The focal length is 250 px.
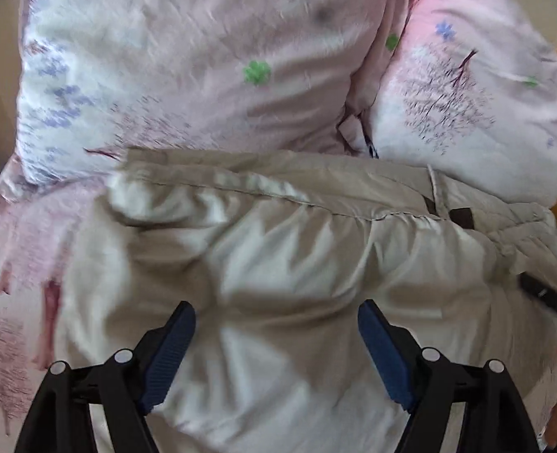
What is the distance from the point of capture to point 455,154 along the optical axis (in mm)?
262

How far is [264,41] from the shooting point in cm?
17.8

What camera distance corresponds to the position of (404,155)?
287 mm

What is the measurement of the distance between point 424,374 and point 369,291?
76 millimetres

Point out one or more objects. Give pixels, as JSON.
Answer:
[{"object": "pink flowered bedsheet", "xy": [10, 301]}, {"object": "large beige padded garment", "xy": [286, 251]}]

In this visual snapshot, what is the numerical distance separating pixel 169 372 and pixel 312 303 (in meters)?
0.079

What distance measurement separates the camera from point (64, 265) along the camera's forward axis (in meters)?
0.184

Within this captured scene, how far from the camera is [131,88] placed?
17.2 cm

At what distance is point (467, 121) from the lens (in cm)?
22.8

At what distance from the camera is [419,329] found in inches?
5.05

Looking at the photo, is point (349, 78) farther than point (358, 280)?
Yes

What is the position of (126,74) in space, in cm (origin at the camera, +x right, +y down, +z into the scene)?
(-13.1, -13.6, 16.3)

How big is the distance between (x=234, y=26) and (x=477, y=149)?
0.317 meters

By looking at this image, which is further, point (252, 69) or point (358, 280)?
point (252, 69)

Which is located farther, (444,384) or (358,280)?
(358,280)

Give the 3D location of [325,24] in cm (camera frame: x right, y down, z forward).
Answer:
(4.5, -19.2, 18.0)

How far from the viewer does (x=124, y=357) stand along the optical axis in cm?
6.5

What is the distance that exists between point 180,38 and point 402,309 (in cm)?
26.0
